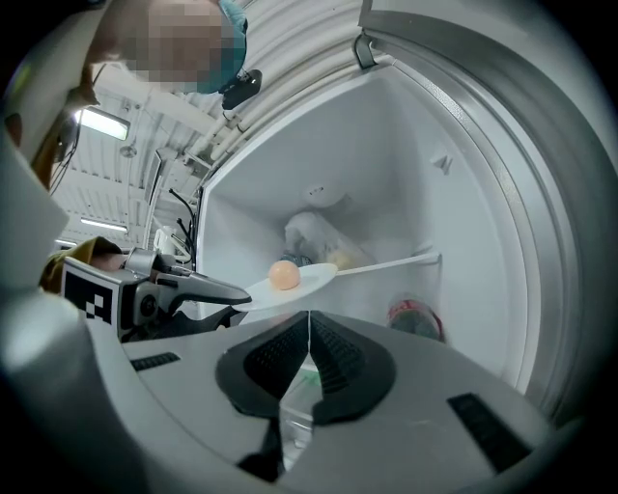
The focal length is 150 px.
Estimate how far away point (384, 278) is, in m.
0.452
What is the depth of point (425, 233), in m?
0.241
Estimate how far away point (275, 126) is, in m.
0.197
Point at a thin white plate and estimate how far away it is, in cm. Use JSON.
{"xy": [316, 275], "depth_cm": 21.1}
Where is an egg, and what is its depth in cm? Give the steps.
Pixel: (284, 275)
Opposite edges: (268, 275), (299, 275)
Size in pixels = 299 - 268 = 31 px
Actual size ~ 4.3 cm
Depth = focal length * actual size / size in pixels = 150 * 4.3 / 31 = 20.8 cm
